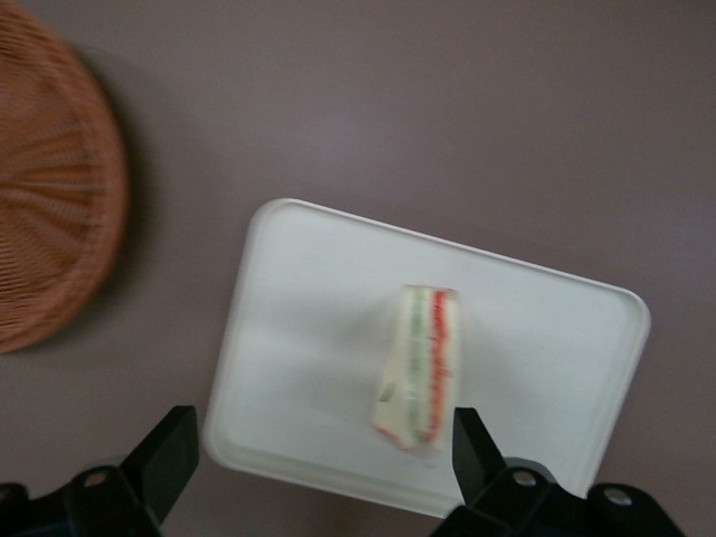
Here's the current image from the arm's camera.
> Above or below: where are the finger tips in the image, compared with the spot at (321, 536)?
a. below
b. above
b. above
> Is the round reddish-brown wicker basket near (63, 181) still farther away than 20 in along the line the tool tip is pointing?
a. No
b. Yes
a. No
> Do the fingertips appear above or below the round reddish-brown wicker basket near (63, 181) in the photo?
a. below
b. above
a. below
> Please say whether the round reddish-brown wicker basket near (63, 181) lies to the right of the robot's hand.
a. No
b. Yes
a. No
